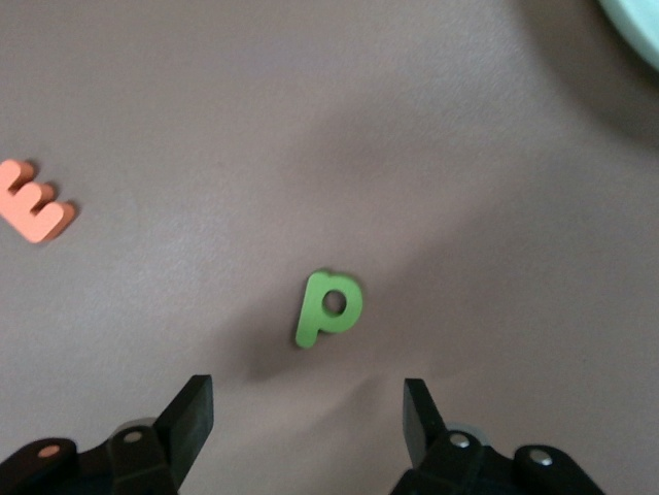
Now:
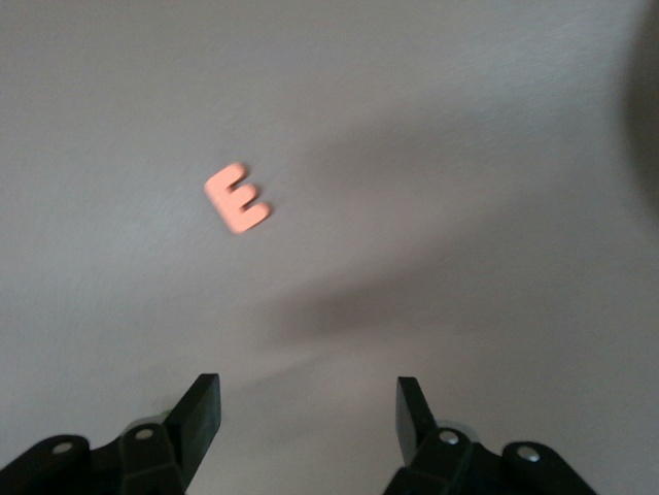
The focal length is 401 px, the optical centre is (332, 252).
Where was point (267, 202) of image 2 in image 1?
[69, 200]
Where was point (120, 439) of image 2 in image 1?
on the gripper
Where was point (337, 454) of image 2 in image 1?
out of view
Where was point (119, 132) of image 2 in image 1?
out of view
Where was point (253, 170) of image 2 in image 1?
[43, 164]
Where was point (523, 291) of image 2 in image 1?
[412, 243]
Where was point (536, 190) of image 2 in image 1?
[394, 112]
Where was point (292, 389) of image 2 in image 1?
hidden
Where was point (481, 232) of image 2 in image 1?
[339, 180]
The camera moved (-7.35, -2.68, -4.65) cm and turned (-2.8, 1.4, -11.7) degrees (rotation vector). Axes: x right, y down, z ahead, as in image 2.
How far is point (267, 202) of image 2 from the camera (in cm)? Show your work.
Same point in image 1: (69, 200)
Lens distortion: small
With the camera's turn undone = (69, 200) rotated by (2.8, -1.4, 11.7) degrees = (70, 124)
Shift in x = 70 - 267 = -197 px
Pixels from centre = 70 - 332 = -262 px
Depth = (focal length * move right - pixels from centre * move ahead) / shift = (401 * (-7.35) - (-262) * (-4.65)) / (-197) = (-2947.35 - 1218.3) / (-197) = -4165.65 / (-197) = 21.1 cm
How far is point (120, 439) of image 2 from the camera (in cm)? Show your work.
Same point in image 1: it moves with the camera, so can't triangulate
Estimated depth: about 10.8 cm
